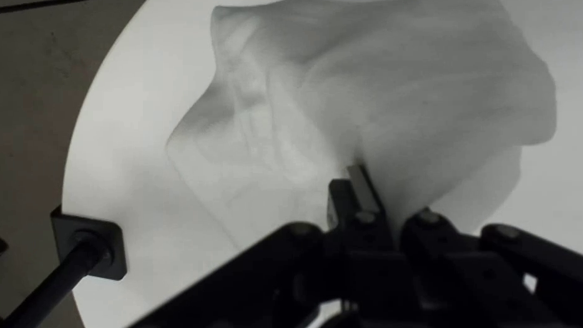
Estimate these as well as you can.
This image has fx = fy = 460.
the point at (397,208) depth value - 0.14 m.
camera depth of the point at (93,220) - 0.53 m.
camera range to the point at (20,55) - 1.33 m.
